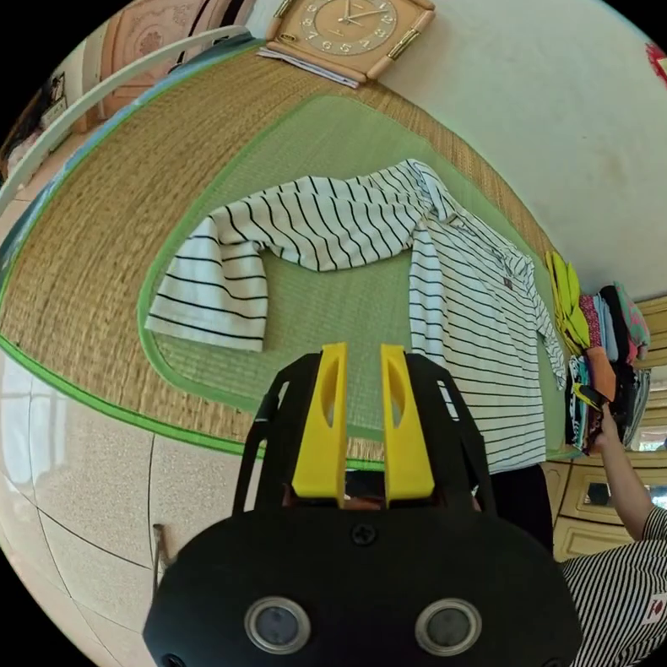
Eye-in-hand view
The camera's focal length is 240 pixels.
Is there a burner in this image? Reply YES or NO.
NO
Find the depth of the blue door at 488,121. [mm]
I don't see any blue door in this image.
Are the camera and point 564,347 separated by more than 440 mm? Reply YES or NO.
YES
Which is the more faraway one, point 252,202 or the striped shirt at 470,314?
The striped shirt at 470,314, it's more distant.
Is point 537,393 nearer than 1000 mm to the camera or not? Reply YES or NO.
YES
